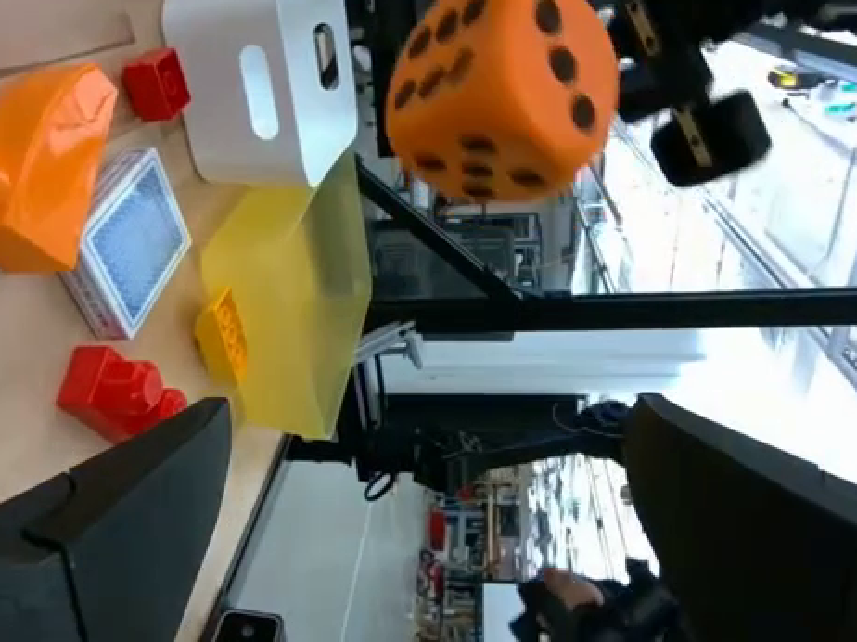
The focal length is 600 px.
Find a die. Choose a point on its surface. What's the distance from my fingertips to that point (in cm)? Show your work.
Where the fingertips would meet: at (426, 419), depth ≈ 11.0 cm
Die: at (507, 77), depth ≈ 23.5 cm
Ahead = object depth - fingertip depth = 23.5 - 11.0 = 12.5 cm
Right of the fingertips ≈ 4.3 cm
Down from the fingertips ≈ -11.2 cm
Total distance = √(ahead² + right² + down²) = √(12.5² + 4.3² + (-11.2)²) = 17.3 cm
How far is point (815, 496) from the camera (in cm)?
6.6
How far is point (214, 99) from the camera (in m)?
0.39
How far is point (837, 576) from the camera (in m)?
0.06
